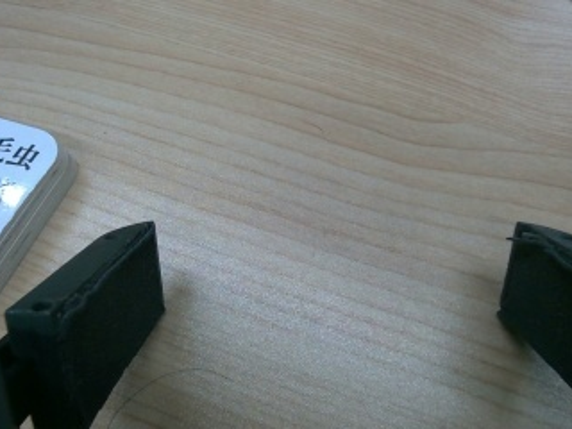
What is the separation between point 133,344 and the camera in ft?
0.25

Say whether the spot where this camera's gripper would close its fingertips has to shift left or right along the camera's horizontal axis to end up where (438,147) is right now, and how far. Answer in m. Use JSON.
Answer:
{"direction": "right", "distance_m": 0.035}

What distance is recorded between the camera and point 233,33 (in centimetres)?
14.7

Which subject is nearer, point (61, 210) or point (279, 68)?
point (61, 210)

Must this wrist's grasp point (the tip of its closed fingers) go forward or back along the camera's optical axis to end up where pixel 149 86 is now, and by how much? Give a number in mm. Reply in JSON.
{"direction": "forward", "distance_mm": 23}

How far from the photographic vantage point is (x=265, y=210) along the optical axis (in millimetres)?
111

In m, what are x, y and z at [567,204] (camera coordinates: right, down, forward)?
(0.081, -0.003, 0.109)

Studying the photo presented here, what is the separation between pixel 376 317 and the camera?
0.317 feet

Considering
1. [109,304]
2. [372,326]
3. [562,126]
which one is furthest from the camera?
[562,126]

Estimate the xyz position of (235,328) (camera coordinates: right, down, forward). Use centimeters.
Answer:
(-1.3, 2.8, 9.7)

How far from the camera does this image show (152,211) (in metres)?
0.11

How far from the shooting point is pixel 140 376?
92 mm

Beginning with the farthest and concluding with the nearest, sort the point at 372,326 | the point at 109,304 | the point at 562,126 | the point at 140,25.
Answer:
the point at 140,25 → the point at 562,126 → the point at 372,326 → the point at 109,304

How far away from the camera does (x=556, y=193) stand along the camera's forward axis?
11.1cm

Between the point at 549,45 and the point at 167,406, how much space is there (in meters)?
0.17

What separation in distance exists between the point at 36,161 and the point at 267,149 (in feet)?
0.21

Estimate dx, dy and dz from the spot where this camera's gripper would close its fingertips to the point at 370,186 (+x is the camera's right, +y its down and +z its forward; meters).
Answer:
(0.013, -0.015, 0.002)

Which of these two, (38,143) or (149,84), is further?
(149,84)

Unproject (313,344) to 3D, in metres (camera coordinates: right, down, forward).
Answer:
(0.007, 0.032, 0.094)

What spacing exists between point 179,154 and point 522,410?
0.11 metres

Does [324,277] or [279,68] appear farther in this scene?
[279,68]

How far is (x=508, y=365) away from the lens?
0.296ft

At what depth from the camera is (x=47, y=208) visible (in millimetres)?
110

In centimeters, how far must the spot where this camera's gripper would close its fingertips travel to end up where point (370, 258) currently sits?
1.4

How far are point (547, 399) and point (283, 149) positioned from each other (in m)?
0.09
